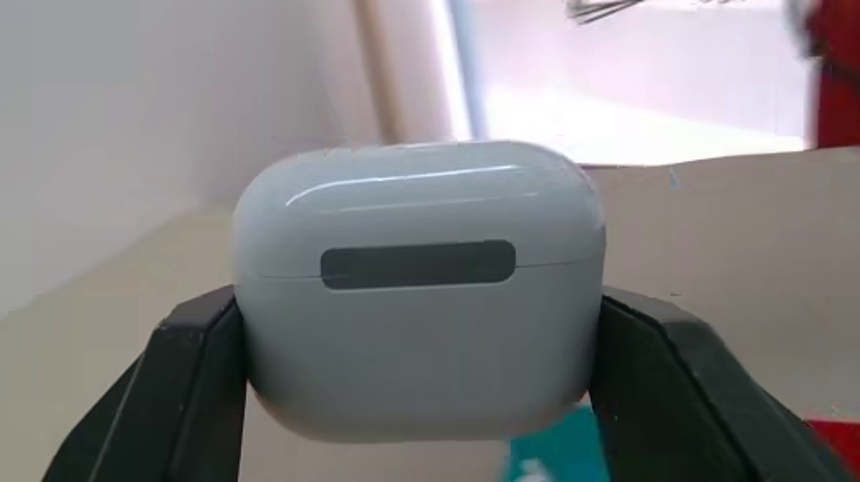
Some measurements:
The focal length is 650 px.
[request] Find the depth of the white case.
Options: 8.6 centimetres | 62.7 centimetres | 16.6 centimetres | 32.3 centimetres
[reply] 8.6 centimetres
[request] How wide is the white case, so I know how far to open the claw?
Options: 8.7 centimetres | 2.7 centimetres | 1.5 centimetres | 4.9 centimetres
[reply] 4.9 centimetres
